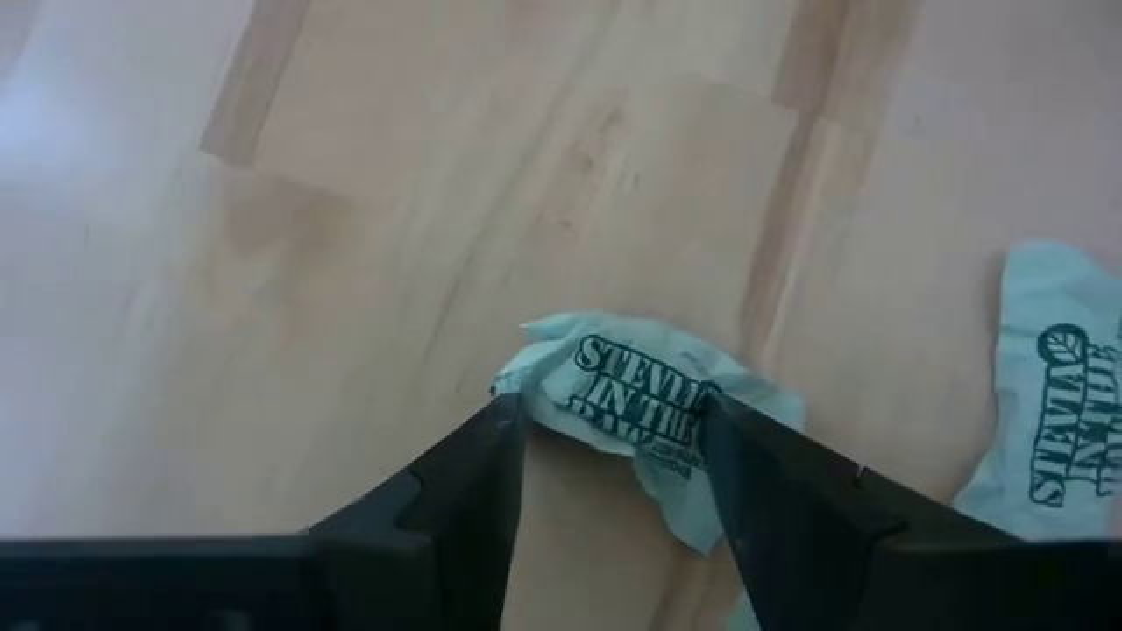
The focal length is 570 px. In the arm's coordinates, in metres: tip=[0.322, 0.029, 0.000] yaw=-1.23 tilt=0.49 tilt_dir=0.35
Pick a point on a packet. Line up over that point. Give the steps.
Packet: at (640, 395)
Where the gripper would land: (618, 421)
Gap right in the picture ≈ 0.003 m
Gap up in the picture ≈ 0.005 m
Picture right, in the arm's axes = (cos(yaw), sin(yaw)) = (cos(-1.23), sin(-1.23)) = (0.334, -0.942)
Picture up, in the arm's axes = (-sin(yaw), cos(yaw)) = (0.942, 0.334)
Move = gap right × picture right + gap up × picture up = 0.003 × (0.334, -0.942) + 0.005 × (0.942, 0.334) = (0.006, -0.001) m
Target = tip + move = (0.322, 0.029) + (0.006, -0.001) = (0.328, 0.028) m
Distance to move = √(0.006² + (-0.001)²) = 0.006 m
Already lined up (within 0.02 m)? 0.006 < 0.02, so yes
